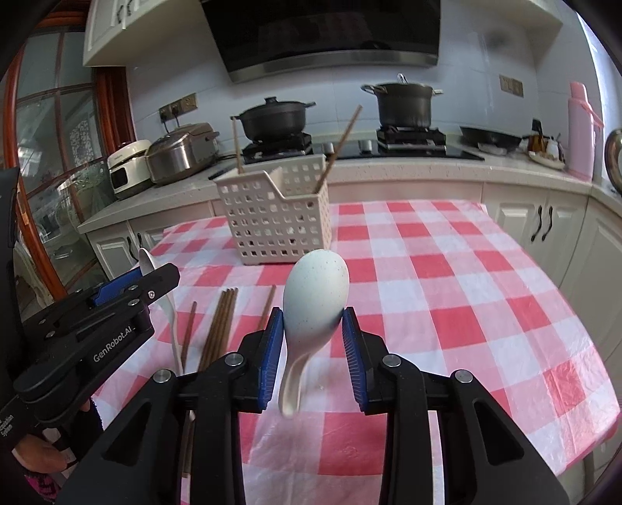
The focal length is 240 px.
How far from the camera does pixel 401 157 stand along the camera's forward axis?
54.1 centimetres

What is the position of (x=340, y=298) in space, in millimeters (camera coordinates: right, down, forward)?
(14, 21, 118)

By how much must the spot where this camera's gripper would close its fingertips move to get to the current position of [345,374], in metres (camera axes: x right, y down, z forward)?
(0.029, 0.072, 0.072)

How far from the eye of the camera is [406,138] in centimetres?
65.4

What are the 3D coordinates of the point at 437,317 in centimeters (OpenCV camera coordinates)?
(14.1, 6.8, 23.8)

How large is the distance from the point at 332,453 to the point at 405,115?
2.674ft

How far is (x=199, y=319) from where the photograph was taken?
287 mm

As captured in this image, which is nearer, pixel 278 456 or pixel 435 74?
pixel 278 456

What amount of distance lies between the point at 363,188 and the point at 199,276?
1.318 feet

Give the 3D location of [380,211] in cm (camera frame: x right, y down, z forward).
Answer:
(14.5, -9.7, 49.8)

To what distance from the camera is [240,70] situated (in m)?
0.768

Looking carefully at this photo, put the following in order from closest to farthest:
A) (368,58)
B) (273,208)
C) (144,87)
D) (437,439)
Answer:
(437,439) → (273,208) → (368,58) → (144,87)

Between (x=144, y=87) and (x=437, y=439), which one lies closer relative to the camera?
(x=437, y=439)

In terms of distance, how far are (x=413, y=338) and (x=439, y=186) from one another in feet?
1.435

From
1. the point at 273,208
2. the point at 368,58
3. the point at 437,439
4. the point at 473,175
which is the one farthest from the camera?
the point at 368,58

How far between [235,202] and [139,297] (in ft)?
0.796

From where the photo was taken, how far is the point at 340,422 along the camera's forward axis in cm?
16.1

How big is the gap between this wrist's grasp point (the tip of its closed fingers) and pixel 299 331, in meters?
0.017

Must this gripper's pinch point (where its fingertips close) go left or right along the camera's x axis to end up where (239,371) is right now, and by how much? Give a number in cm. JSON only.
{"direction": "left", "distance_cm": 2.6}

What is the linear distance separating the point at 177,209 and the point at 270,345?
0.678 m

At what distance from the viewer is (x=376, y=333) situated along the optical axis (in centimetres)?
23.7

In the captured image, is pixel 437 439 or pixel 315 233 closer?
pixel 437 439

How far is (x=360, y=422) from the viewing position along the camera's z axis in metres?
0.159

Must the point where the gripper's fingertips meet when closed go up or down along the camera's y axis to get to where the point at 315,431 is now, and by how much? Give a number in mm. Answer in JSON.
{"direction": "down", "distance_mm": 104}

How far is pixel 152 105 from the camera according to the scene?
3.041 ft

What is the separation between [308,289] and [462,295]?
0.780 feet

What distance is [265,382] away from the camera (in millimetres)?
70
